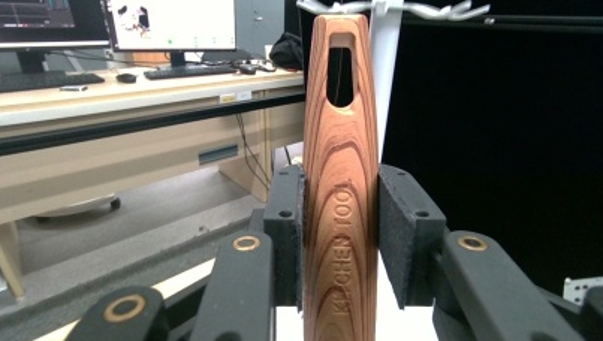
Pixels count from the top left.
Depth check: which is nearer the camera, pixel column 151, row 205 or pixel column 482, row 38?
Answer: pixel column 482, row 38
Depth check: which is nearer the camera, pixel column 484, row 317 or pixel column 205, row 195?
Answer: pixel column 484, row 317
Depth check: which is nearer the camera, pixel column 244, row 207 or pixel column 352, row 205?
Answer: pixel column 352, row 205
I'd like the distance from the camera to pixel column 442, row 123. Use cm.
Answer: 115.9
So how far is pixel column 442, row 123 from pixel column 244, row 207 in cm?
Answer: 114.9
